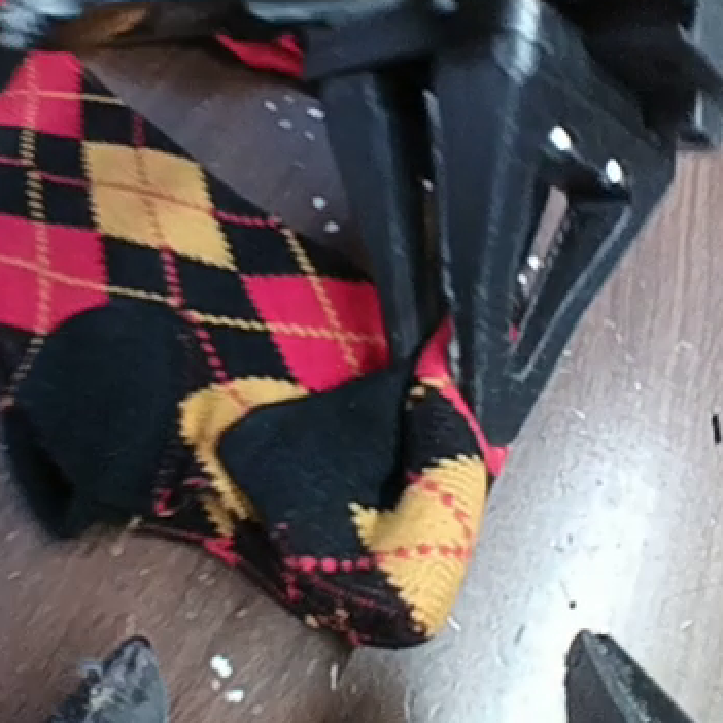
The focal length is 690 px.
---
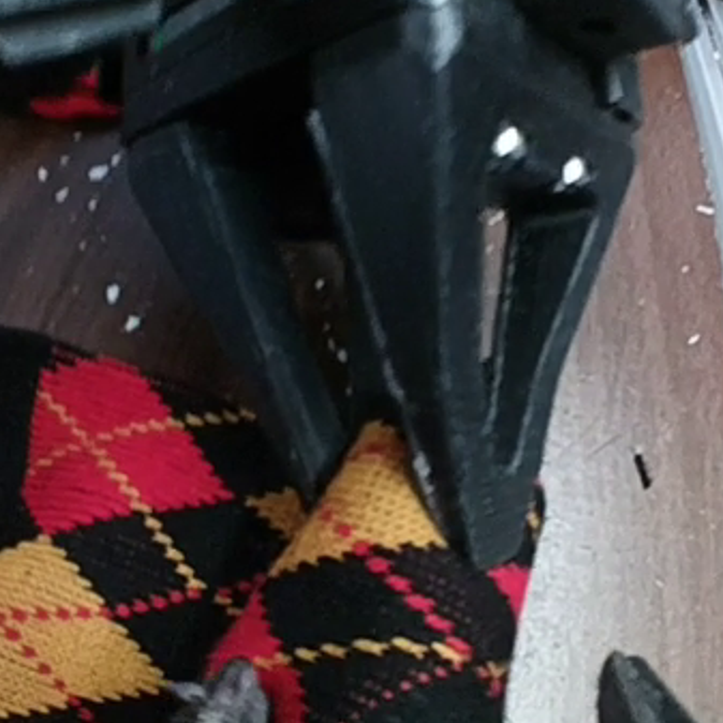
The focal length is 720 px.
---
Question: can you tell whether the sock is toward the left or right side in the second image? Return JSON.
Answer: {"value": "left"}

